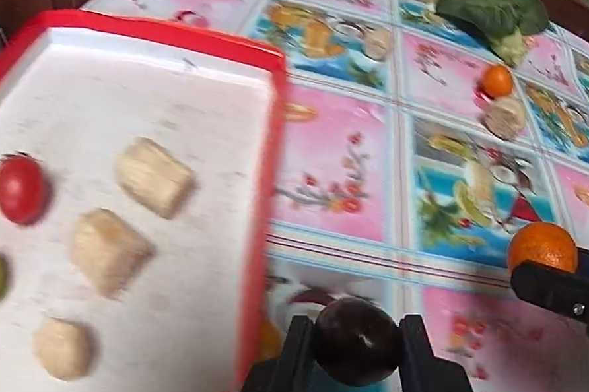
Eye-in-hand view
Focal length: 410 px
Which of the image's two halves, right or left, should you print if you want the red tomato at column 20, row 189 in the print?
left
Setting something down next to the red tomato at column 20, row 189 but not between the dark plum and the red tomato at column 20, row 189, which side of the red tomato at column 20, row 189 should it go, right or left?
left
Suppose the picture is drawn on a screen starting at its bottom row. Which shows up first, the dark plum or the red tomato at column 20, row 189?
the dark plum
